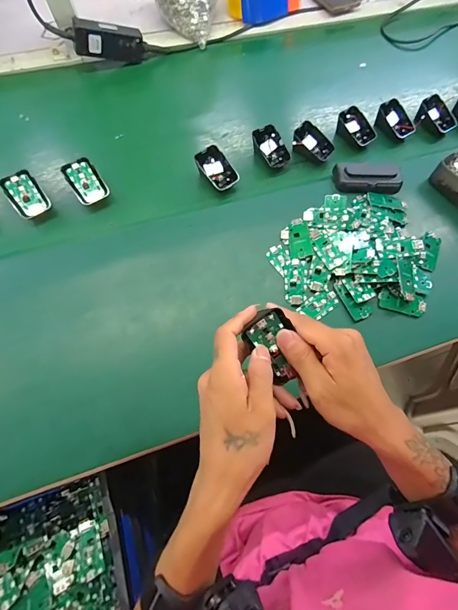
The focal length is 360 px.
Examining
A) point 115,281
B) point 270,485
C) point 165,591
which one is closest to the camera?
point 165,591

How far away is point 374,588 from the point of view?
0.30 meters

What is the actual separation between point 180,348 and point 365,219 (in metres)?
0.33

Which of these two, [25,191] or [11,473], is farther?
[25,191]

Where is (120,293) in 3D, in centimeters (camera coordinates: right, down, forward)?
(-14.3, -1.9, 49.3)

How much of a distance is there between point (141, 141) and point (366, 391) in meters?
0.71

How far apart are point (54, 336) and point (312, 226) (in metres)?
0.38

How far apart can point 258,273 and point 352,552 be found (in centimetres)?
33.4

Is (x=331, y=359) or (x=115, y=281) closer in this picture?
(x=331, y=359)

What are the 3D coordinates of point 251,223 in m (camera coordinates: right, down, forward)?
(0.036, -0.125, 0.529)

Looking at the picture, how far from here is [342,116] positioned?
563mm

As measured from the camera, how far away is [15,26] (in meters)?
0.70

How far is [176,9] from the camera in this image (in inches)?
25.72

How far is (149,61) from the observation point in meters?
0.71

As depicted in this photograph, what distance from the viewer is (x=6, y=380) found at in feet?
1.50

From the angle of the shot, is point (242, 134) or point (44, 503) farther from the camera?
point (242, 134)

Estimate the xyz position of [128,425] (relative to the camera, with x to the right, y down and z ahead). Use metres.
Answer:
(-0.117, 0.141, 0.451)

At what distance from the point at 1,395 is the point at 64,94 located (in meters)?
0.58

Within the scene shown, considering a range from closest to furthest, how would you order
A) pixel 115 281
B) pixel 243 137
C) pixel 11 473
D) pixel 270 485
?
pixel 11 473 < pixel 115 281 < pixel 243 137 < pixel 270 485

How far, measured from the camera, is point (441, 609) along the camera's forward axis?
0.25 metres

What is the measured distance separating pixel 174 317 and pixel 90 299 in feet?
0.37

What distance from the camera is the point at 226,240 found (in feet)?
1.71

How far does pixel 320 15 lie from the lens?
0.73m
